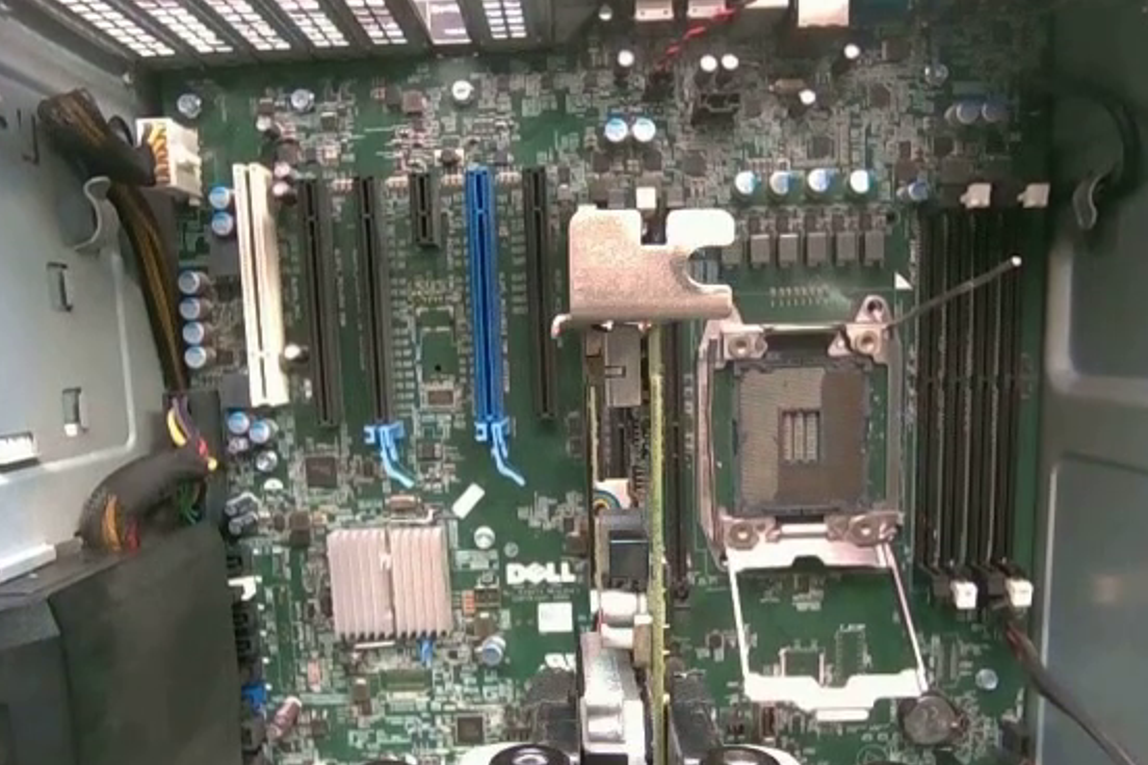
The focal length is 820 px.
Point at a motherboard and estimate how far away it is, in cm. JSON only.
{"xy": [437, 404], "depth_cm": 30.8}
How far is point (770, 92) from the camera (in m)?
0.293
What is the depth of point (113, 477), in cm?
24.9
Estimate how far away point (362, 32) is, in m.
0.270
